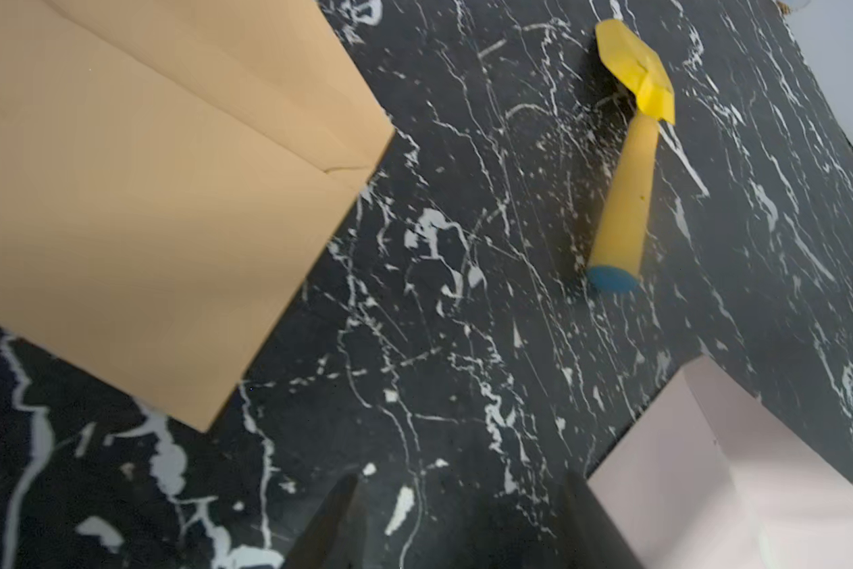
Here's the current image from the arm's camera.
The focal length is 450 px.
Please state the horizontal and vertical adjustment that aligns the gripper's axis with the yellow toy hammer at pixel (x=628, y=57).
Right 102 millimeters, up 56 millimeters.
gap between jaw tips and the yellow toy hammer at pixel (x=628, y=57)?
About 262 millimeters.
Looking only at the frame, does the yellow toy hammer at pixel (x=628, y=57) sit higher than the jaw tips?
Yes.
